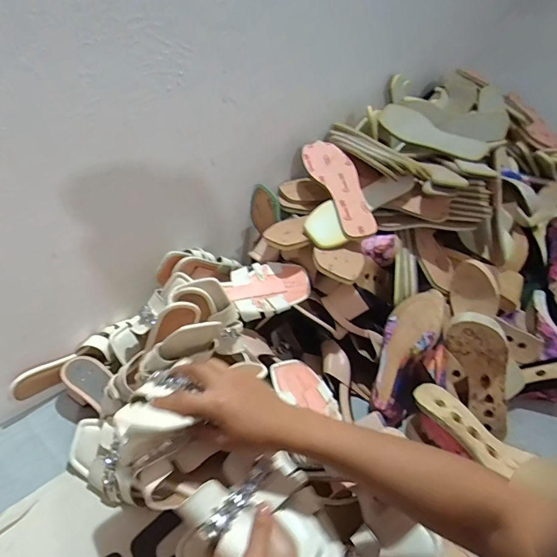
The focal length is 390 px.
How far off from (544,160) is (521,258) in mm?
271

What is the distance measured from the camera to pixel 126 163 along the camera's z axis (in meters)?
0.539

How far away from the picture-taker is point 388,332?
655mm

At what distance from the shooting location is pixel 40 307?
0.569 m

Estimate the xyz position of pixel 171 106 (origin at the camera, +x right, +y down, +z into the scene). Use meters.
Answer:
(-0.147, -0.238, 0.543)

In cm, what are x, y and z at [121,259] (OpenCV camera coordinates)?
(-24.2, -2.9, 60.7)

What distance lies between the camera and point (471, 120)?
89.1cm

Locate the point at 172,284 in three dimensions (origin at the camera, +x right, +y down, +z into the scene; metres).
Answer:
(-0.170, 0.009, 0.632)

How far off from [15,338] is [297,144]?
608mm

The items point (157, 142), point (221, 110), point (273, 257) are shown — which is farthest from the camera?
point (273, 257)

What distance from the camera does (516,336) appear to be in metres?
0.736

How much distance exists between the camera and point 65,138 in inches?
18.50

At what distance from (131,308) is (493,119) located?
0.854 metres

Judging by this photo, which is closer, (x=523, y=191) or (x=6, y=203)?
(x=6, y=203)

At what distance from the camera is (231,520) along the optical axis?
373 millimetres

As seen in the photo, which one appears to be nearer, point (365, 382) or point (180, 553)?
point (180, 553)

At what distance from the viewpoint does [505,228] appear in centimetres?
81.9

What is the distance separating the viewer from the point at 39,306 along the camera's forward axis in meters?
0.568

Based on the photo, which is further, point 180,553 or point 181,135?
point 181,135

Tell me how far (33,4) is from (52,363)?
0.475 meters

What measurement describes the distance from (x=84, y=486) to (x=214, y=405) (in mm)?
317

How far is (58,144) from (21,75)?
3.01 inches

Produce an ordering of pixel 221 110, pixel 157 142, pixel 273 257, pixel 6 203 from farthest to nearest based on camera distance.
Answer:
pixel 273 257
pixel 221 110
pixel 157 142
pixel 6 203
